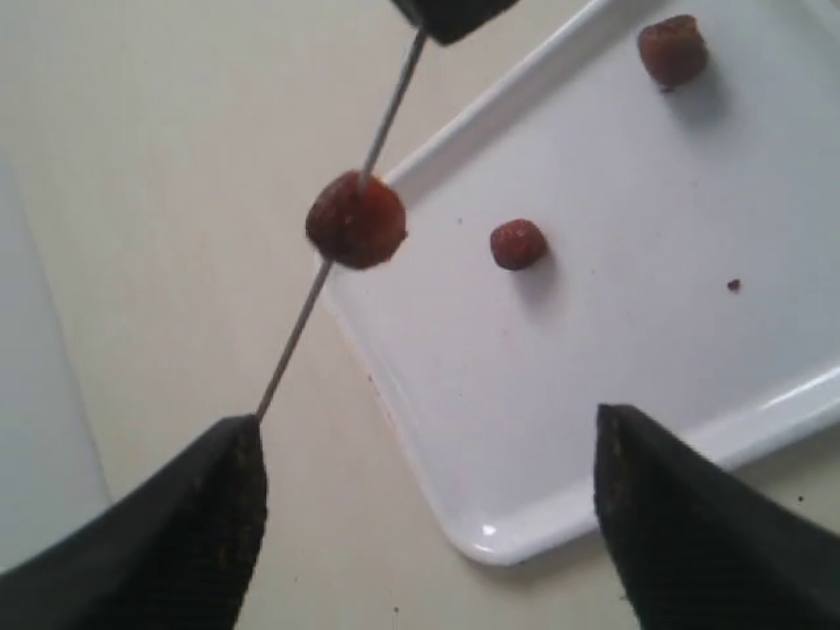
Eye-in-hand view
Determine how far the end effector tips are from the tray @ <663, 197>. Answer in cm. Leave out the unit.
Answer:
20
